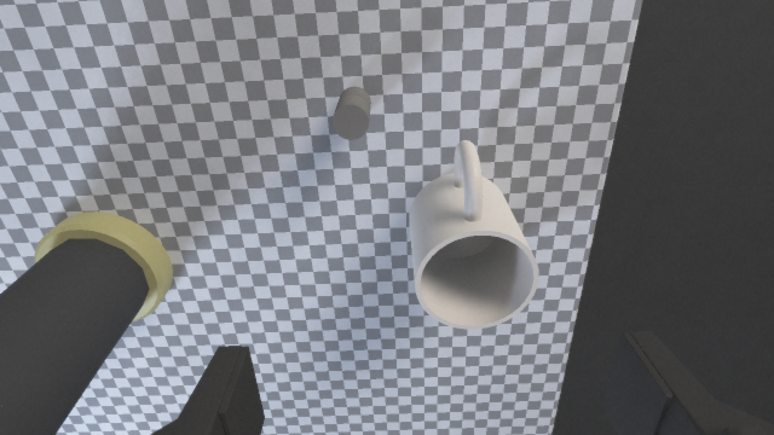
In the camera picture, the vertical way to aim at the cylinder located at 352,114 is up.
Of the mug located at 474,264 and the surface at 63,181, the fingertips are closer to the mug located at 474,264.
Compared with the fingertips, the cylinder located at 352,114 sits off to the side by one inch to the left.
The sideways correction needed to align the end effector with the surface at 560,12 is four inches to the right.
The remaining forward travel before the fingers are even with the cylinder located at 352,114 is seven inches.
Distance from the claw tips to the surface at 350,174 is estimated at nine inches.
